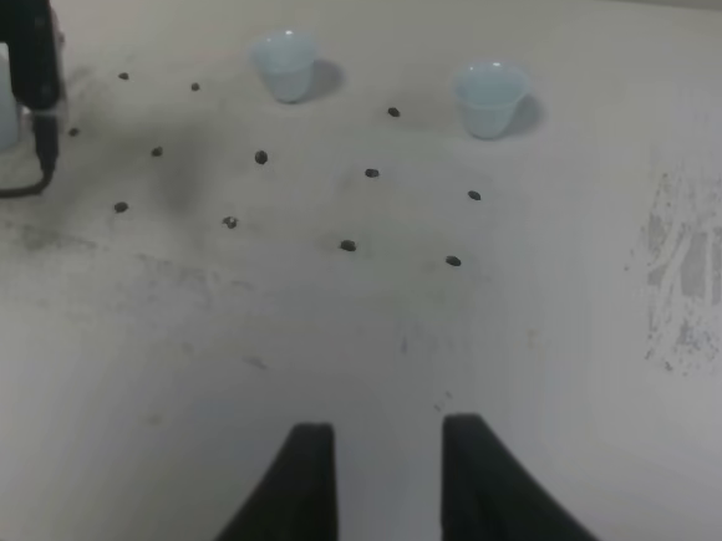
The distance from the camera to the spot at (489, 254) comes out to 0.49 m.
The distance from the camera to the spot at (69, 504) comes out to 0.09 m.
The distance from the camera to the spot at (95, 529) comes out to 0.10 m.
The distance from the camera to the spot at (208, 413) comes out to 0.42 m.
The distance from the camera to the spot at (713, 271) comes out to 0.47 m.
